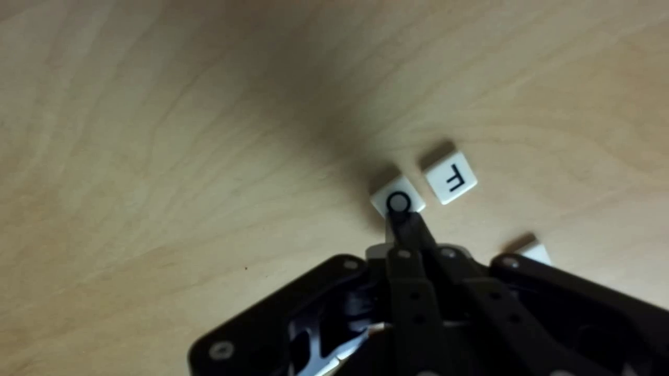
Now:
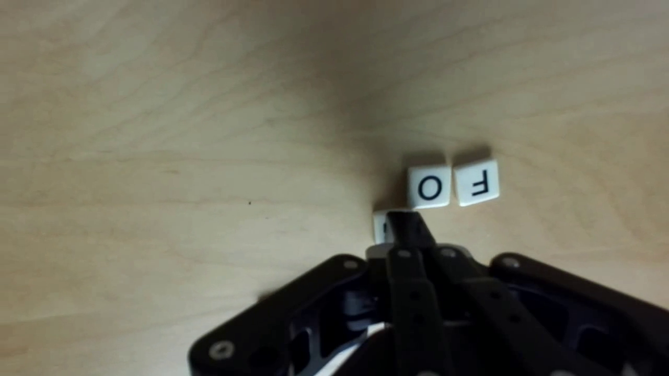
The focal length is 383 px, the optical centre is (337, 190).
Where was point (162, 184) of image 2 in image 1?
[165, 277]
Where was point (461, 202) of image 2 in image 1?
[442, 201]
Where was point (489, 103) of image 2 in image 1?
[433, 101]
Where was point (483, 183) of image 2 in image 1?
[456, 176]
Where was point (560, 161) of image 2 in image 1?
[528, 127]
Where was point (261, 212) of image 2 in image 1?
[260, 272]
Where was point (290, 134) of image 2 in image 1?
[257, 197]
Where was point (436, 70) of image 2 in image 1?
[368, 92]
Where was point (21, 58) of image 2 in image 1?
[11, 217]
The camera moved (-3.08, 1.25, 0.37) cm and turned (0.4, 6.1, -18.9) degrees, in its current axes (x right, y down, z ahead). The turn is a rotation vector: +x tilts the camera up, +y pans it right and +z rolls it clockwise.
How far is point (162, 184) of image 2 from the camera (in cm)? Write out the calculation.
Match in image 1: (165, 277)
Lens distortion: small
With the camera's turn undone = (165, 277) rotated by (-0.4, -6.1, 18.9) degrees = (93, 214)
Parallax in x = 93 - 162 = -69 px
Pixels from centre = 93 - 337 = -244 px
Depth = (focal length * move right - pixels from centre * move ahead) / parallax = (383 * (-3.08) - (-244) * 0.37) / (-69) = (-1179.64 - (-90.28)) / (-69) = -1089.36 / (-69) = 15.8 cm
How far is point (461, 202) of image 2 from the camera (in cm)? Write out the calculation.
Match in image 1: (442, 201)
Lens distortion: small
With the camera's turn undone = (442, 201) rotated by (-0.4, -6.1, 18.9) degrees = (391, 229)
Parallax in x = 391 - 461 = -70 px
Pixels from centre = 391 - 337 = 54 px
Depth = (focal length * move right - pixels from centre * move ahead) / parallax = (383 * (-3.08) - 54 * 0.37) / (-70) = (-1179.64 - 19.98) / (-70) = -1199.62 / (-70) = 17.1 cm
